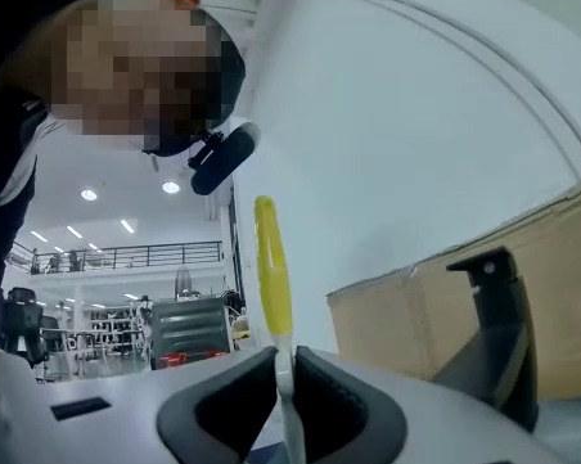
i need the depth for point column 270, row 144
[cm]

113.5 cm, roughly.

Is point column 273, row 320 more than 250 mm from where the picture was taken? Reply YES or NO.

NO

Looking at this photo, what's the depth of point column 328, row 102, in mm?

Close to 566 mm.

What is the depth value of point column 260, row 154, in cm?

The depth is 136.5 cm.

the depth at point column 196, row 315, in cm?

Somewhere near 113.2 cm.

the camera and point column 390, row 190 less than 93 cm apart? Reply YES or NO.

YES

